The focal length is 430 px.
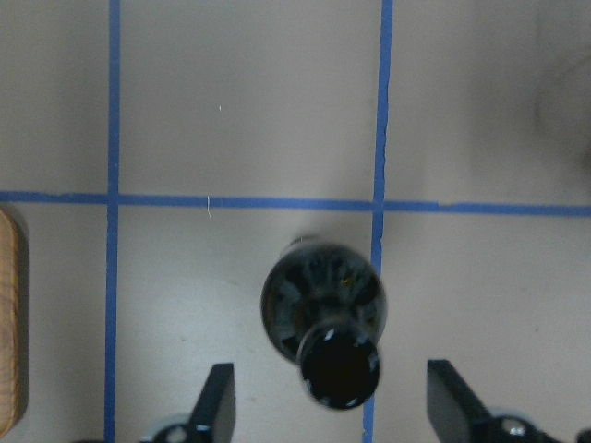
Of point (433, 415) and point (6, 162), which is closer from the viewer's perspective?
point (433, 415)

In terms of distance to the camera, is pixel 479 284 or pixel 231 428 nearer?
pixel 231 428

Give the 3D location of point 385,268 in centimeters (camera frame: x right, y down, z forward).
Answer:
(7.8, 4.5, 39.2)

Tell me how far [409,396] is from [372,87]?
28.7 cm

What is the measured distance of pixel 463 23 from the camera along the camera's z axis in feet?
1.25

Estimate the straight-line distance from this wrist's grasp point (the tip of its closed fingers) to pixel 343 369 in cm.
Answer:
1.6

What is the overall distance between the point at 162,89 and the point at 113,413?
304 mm

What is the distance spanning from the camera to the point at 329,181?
0.39 meters

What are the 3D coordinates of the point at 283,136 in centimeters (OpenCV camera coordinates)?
(-1.5, -7.5, 38.6)

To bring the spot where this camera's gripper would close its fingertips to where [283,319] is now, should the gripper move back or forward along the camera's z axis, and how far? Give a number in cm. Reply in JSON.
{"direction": "forward", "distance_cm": 7.0}

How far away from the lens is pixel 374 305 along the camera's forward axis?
0.790ft

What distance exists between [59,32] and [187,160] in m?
0.16

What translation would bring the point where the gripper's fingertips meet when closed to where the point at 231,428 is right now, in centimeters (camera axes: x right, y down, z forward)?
(-3.4, 1.0, -1.7)

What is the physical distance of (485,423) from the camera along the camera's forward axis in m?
0.11

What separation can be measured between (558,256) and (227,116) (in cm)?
32.8

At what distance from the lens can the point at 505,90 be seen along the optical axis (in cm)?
38.3

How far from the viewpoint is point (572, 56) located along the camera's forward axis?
0.38m

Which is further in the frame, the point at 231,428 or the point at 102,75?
the point at 102,75

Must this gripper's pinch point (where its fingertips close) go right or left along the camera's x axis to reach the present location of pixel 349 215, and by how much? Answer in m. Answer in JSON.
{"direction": "right", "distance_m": 0.033}

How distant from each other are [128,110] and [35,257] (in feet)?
0.53

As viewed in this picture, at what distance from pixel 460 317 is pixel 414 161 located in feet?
0.49

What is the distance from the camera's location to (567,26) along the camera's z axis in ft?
1.25

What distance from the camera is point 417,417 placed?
398 mm

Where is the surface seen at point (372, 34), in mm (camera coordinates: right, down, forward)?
(64, -165, 381)

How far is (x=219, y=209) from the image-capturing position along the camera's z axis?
1.279 feet
